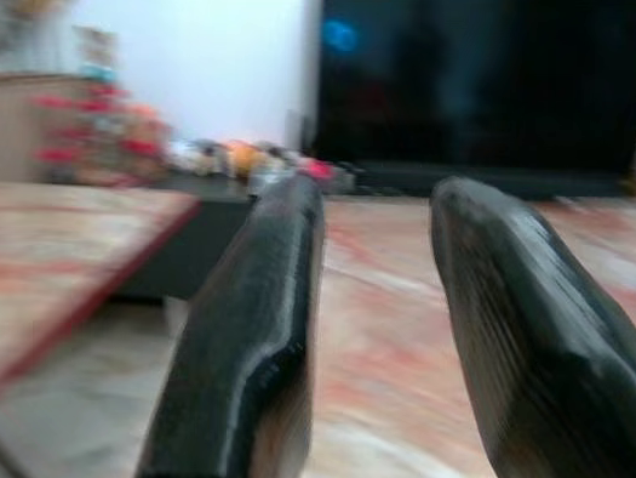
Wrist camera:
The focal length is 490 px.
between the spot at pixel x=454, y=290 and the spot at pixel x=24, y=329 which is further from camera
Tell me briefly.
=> That would be the spot at pixel x=24, y=329.
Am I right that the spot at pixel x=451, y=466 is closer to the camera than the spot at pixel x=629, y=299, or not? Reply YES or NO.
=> YES
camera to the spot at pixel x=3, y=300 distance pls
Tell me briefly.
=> I'd estimate 18.9 inches.
